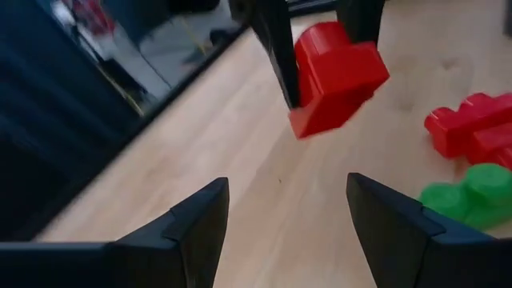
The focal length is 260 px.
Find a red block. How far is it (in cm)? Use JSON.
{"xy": [344, 73], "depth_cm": 10.9}
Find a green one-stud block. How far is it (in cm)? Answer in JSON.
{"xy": [474, 201], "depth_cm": 17.5}
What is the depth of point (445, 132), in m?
0.221
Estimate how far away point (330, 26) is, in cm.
12.0
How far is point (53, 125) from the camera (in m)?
1.147
